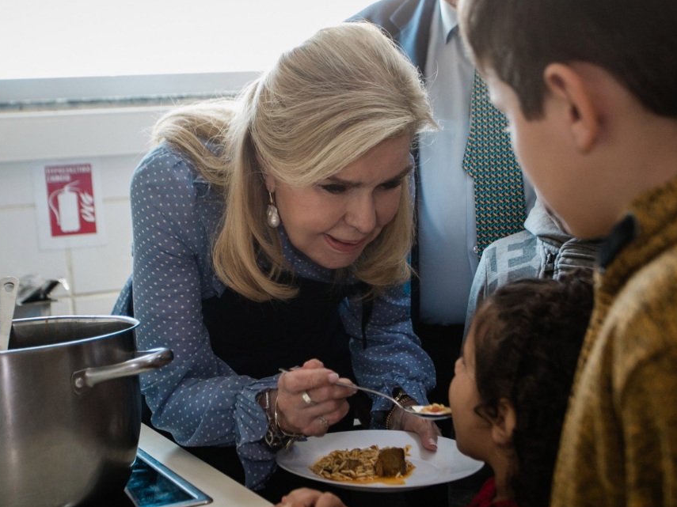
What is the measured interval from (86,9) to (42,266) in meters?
0.80

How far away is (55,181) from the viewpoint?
2.14m

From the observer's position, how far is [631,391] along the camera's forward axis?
1.55 ft

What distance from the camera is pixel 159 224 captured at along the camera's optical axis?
1.30 m

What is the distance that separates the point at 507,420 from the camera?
88 centimetres

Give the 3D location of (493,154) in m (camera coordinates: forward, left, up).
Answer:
(1.79, -0.35, 0.22)

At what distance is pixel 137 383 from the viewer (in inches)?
32.0

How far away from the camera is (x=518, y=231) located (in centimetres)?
177

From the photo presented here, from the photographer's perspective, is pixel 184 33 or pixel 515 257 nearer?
pixel 515 257

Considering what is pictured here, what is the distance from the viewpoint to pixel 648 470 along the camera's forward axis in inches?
18.7

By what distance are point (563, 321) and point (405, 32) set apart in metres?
1.26

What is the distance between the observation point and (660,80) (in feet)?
1.85

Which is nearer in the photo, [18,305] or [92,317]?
[92,317]

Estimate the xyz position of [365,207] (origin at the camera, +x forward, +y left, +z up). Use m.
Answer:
(1.29, -0.04, 0.07)

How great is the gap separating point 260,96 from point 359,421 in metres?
0.77

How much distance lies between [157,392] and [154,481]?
1.25 feet

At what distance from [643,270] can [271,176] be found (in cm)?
92

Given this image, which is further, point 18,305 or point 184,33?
point 184,33

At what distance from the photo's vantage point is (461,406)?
974 millimetres

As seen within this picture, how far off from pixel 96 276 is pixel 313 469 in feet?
4.21

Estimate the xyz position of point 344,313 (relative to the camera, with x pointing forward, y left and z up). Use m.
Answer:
(1.55, -0.01, -0.12)

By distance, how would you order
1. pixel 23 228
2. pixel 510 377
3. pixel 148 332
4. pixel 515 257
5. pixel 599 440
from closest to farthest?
pixel 599 440
pixel 510 377
pixel 148 332
pixel 515 257
pixel 23 228

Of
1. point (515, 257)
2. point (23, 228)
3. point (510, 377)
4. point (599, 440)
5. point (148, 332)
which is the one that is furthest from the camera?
point (23, 228)
